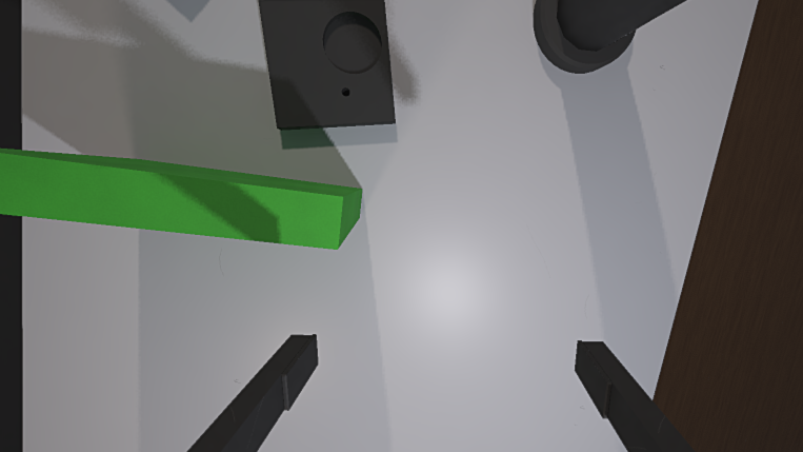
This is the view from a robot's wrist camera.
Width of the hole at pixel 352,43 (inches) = 1.8
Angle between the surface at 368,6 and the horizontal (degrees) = 0
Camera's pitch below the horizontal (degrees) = 83
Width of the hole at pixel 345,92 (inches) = 0.3
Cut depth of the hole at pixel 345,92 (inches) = 0.4
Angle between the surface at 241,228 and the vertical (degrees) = 90
